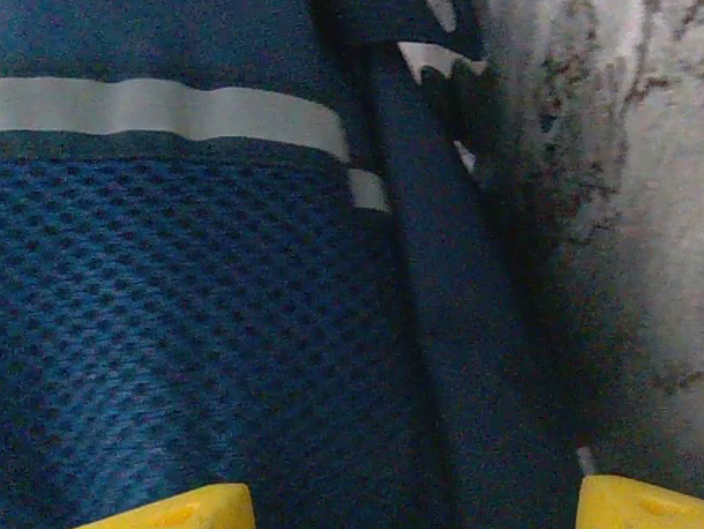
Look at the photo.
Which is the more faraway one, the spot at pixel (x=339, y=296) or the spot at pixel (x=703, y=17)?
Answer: The spot at pixel (x=339, y=296).
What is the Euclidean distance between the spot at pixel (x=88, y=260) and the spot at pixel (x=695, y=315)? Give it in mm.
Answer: 109 millimeters.
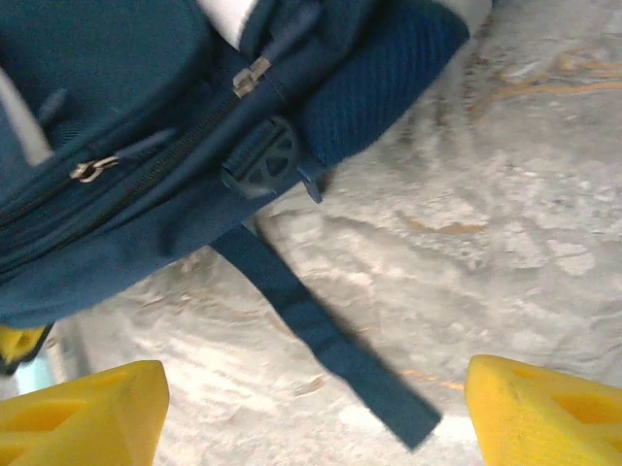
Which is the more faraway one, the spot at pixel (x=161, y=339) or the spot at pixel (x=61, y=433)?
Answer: The spot at pixel (x=161, y=339).
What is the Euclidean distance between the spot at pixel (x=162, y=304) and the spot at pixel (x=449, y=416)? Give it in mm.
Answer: 215 millimeters.
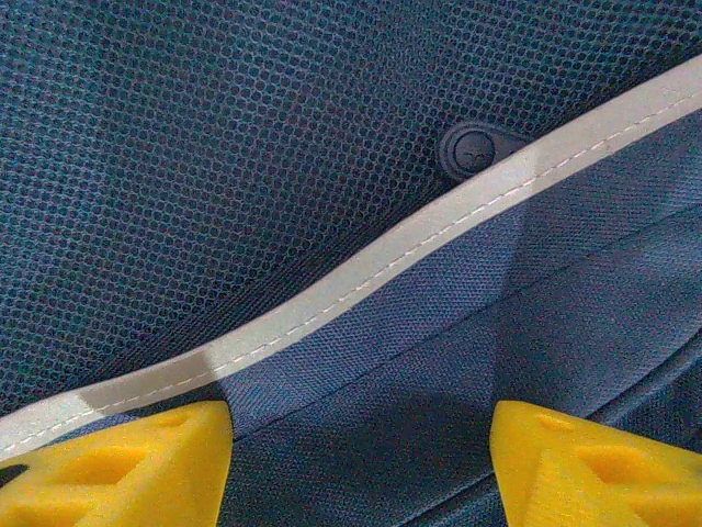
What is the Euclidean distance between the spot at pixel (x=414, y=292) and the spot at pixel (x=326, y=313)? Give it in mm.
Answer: 20 millimeters.
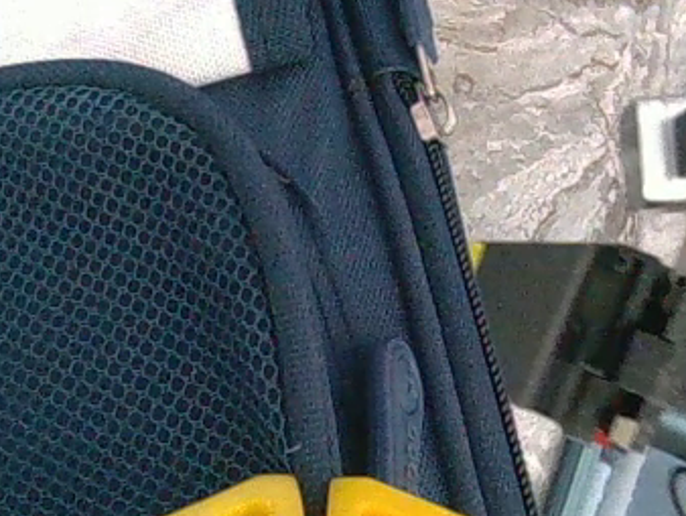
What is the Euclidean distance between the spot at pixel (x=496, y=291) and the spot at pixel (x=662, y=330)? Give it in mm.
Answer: 52 millimeters.
